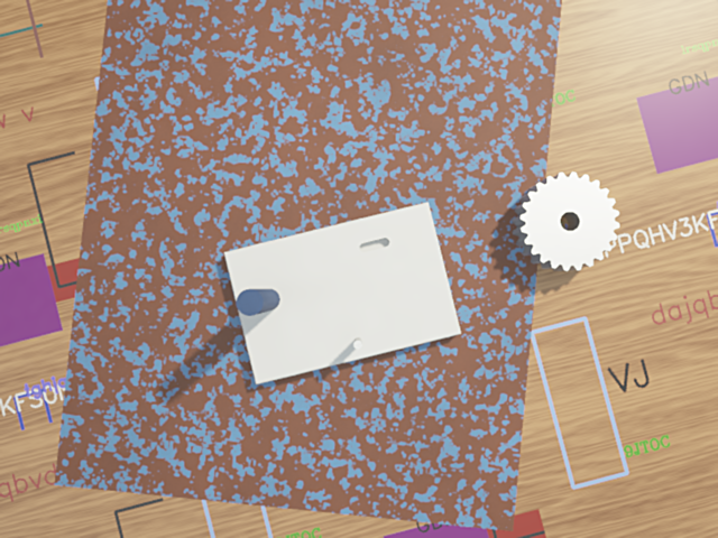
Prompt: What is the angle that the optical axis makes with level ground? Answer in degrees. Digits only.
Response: 89

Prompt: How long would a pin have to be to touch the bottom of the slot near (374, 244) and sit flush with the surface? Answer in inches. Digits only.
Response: 0.2

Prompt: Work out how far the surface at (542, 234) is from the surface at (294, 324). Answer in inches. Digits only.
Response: 5.5

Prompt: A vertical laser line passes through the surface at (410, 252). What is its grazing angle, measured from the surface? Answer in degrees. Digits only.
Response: 90

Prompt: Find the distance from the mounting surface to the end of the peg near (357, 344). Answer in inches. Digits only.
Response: 0.8

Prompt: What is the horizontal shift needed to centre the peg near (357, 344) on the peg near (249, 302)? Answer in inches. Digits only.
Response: 2.1

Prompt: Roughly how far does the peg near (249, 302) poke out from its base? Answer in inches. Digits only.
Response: 2.5

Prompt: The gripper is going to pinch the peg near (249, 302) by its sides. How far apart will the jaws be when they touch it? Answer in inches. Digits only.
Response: 0.5

